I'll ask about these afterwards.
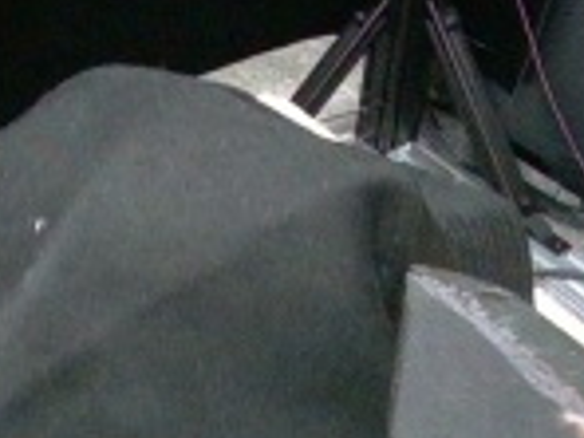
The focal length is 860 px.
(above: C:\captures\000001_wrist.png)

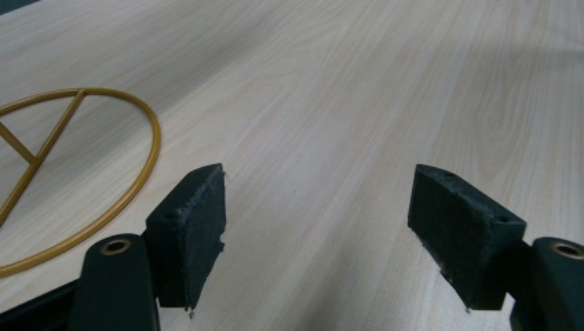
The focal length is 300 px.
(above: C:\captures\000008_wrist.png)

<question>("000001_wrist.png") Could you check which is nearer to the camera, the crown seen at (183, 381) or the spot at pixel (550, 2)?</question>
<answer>the crown seen at (183, 381)</answer>
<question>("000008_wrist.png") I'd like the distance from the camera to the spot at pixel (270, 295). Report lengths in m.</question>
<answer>That's 0.15 metres.</answer>
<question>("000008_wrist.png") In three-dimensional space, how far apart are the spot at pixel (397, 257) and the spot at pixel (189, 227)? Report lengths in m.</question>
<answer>Best guess: 0.12 metres.</answer>
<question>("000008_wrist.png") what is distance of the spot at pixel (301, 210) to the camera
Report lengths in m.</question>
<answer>0.18 metres from the camera.</answer>
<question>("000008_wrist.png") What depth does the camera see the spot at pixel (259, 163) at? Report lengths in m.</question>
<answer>I'd say 0.20 metres.</answer>
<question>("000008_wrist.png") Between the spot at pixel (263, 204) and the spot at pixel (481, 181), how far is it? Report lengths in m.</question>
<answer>0.14 metres</answer>
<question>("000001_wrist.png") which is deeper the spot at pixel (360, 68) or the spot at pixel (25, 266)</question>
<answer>The spot at pixel (360, 68) is more distant.</answer>
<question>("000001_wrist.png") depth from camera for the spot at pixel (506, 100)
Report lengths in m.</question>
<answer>Depth: 1.51 metres.</answer>
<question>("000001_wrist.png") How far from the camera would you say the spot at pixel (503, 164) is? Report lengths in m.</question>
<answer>Close to 1.49 metres.</answer>
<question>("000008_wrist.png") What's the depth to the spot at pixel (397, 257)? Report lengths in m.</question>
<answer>Around 0.16 metres.</answer>
